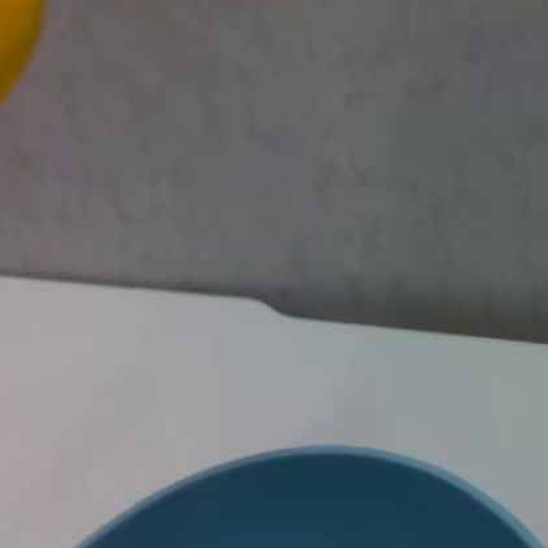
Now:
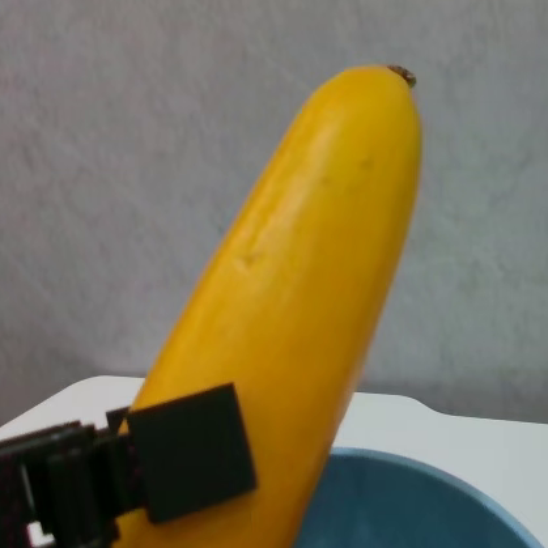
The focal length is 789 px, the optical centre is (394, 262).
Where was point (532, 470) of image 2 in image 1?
[363, 366]
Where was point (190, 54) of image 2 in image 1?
out of view
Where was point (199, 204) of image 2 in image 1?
[46, 83]
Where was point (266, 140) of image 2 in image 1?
[118, 17]
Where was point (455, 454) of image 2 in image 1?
[292, 350]
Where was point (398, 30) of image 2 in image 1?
out of view
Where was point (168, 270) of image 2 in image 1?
[12, 153]
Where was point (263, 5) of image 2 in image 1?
out of view
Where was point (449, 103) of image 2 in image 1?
out of view
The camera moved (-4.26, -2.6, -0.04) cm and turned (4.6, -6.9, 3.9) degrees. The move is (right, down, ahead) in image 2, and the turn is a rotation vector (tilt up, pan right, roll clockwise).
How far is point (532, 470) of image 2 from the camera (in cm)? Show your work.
In image 1: (363, 366)
Lens distortion: small
With the camera's turn undone = (363, 366) rotated by (-4.6, 6.9, -3.9) degrees = (468, 430)
Disparity in x = 468 - 532 = -64 px
Pixels from centre = 468 - 394 = 74 px
Depth = (focal length · move right - pixels from centre · move ahead) / disparity = (789 · (-4.26) - 74 · (-0.04)) / (-64) = (-3361.14 - (-2.96)) / (-64) = -3358.18 / (-64) = 52.5 cm
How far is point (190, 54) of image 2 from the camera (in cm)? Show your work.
In image 1: out of view, so can't triangulate
Estimated depth ≈ 66.7 cm
